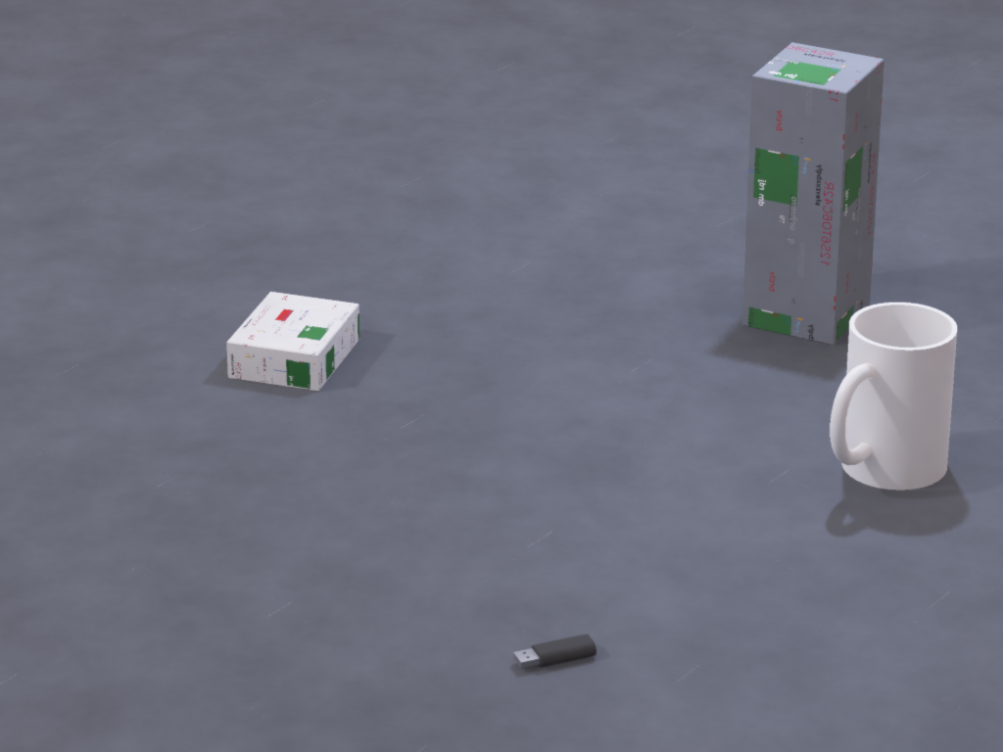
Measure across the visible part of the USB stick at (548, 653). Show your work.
Actual span ≈ 4.9 cm
Edge pixels: (515, 660), (594, 644)
Apparent span = √((594 - 515)² + (660 - 644)²) = 81 px
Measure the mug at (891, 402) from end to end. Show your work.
Actual span ≈ 12.2 cm
Edge pixels: (885, 488), (899, 303)
Apparent span = √((899 - 885)² + (488 - 303)²) = 186 px
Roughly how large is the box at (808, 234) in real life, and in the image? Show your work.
Actual span ≈ 20.6 cm
Edge pixels: (802, 338), (819, 47)
Apparent span = √((819 - 802)² + (338 - 47)²) = 291 px
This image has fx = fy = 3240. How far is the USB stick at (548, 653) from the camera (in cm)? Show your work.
Depth = focal length × actual span / apparent span = 3240 × 4.9 / 81 = 196.0 cm
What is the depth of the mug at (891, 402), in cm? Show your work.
Depth = focal length × actual span / apparent span = 3240 × 12.2 / 186 = 212.5 cm
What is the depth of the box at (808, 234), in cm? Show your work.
Depth = focal length × actual span / apparent span = 3240 × 20.6 / 291 = 229.4 cm
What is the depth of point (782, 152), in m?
2.24
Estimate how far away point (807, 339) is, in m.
2.30
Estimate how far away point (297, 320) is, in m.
2.26
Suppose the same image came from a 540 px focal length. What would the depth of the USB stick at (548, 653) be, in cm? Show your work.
Depth = focal length × actual span / apparent span = 540 × 4.9 / 81 = 32.7 cm
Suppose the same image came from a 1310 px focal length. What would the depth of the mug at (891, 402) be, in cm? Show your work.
Depth = focal length × actual span / apparent span = 1310 × 12.2 / 186 = 85.9 cm
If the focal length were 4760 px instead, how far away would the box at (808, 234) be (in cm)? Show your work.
Depth = focal length × actual span / apparent span = 4760 × 20.6 / 291 = 337.0 cm
